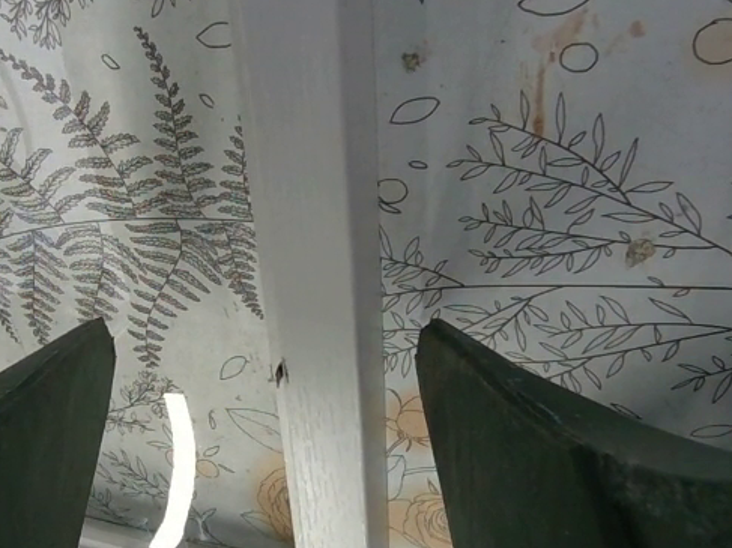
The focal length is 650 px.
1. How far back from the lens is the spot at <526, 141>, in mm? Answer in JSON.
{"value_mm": 135}
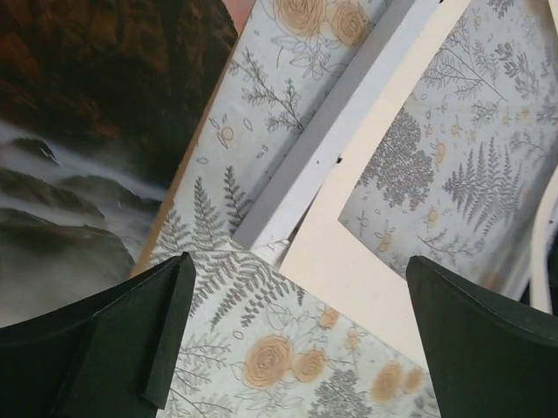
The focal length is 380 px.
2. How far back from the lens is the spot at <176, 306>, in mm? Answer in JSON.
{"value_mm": 131}
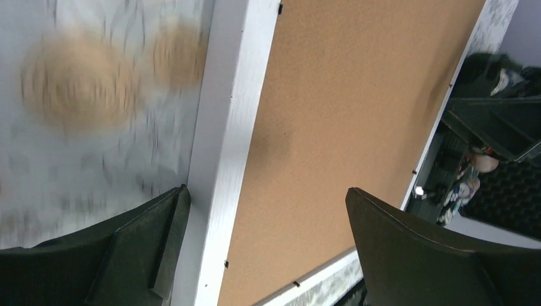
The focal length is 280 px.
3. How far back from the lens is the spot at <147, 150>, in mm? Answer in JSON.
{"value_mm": 132}
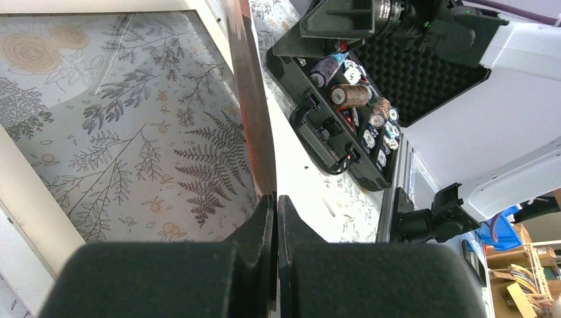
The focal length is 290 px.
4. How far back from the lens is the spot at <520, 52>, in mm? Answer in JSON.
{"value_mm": 338}
